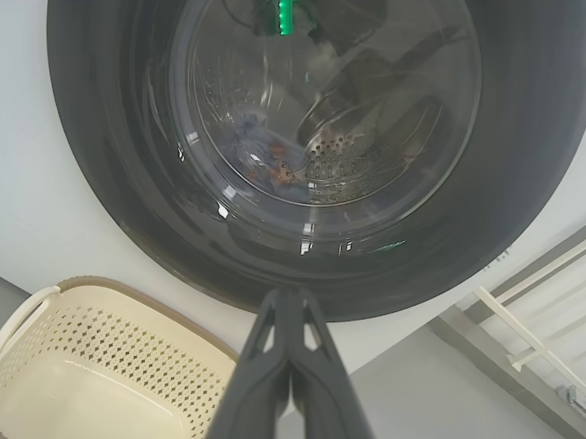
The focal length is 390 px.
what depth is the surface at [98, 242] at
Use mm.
About 471 mm.
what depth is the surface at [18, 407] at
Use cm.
Roughly 43.8 cm from the viewpoint.
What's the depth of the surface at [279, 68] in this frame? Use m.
Looks like 0.384 m.
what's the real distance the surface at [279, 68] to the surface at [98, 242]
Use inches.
Around 11.7 in.
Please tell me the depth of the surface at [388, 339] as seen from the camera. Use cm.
Close to 51.6 cm.
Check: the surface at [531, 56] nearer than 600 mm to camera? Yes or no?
yes
